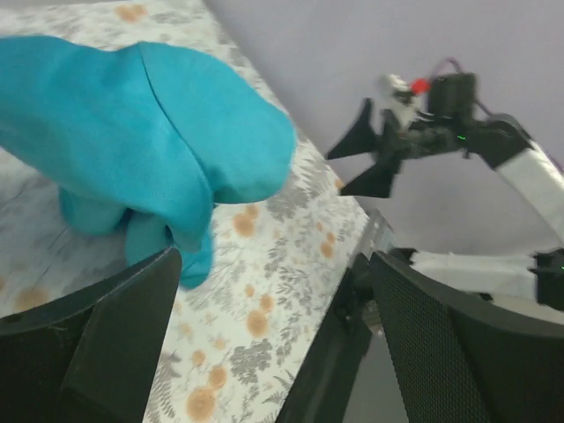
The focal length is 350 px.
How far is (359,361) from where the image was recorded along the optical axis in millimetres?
675

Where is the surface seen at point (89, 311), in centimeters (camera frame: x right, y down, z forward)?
(-4.4, 2.3, 8.1)

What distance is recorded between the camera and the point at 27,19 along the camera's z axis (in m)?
0.505

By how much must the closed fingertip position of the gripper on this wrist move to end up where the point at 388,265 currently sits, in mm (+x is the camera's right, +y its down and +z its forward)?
(42, 0, -25)

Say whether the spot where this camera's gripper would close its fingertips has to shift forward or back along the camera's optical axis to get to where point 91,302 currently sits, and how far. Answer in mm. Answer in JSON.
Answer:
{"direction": "back", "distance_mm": 63}

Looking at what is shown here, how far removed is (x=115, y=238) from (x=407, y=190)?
0.724m

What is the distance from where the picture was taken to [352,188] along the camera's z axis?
1.777 feet

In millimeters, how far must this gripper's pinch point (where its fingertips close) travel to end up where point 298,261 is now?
535

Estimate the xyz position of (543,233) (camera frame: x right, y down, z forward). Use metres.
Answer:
(0.626, 0.043, 0.797)

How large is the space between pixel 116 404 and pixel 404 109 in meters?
0.496

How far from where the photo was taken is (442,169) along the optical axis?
0.833 m

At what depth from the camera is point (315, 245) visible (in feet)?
2.406

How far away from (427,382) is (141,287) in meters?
0.088

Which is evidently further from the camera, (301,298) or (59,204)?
(301,298)

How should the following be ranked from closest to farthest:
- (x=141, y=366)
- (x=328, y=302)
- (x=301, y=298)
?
(x=141, y=366) → (x=301, y=298) → (x=328, y=302)

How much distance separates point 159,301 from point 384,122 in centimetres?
48.3

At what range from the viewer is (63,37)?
20.98 inches

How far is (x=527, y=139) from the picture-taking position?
1.549 ft

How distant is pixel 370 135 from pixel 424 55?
290 millimetres

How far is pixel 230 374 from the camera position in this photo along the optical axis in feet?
1.604

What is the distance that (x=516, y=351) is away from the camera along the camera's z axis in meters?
0.058

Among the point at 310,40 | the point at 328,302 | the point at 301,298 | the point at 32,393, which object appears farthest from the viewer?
the point at 310,40

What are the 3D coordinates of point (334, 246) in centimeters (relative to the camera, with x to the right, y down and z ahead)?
(13.3, 7.1, 77.3)

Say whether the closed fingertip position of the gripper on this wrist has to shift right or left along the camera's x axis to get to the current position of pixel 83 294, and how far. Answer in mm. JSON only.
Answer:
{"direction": "left", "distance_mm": 51}

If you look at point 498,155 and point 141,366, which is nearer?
point 141,366

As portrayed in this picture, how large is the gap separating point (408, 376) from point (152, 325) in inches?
3.36

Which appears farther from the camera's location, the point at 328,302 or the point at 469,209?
the point at 469,209
